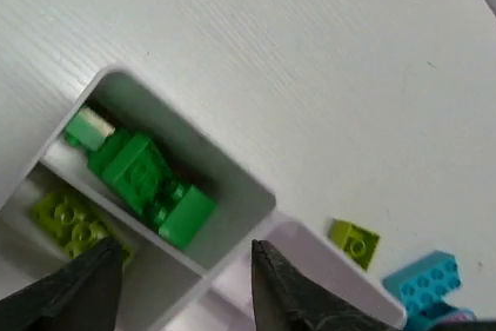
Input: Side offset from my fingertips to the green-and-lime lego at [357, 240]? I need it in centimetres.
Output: right by 12.7
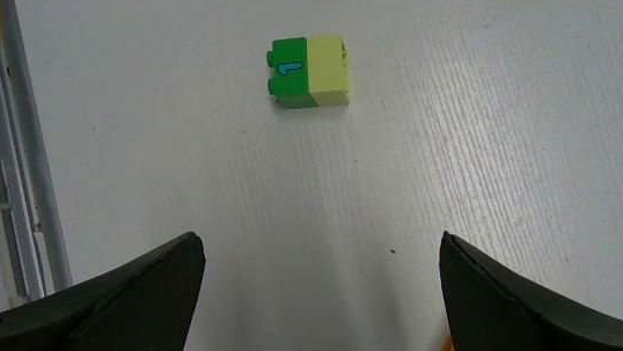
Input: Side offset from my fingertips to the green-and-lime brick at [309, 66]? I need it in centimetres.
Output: left by 1.1
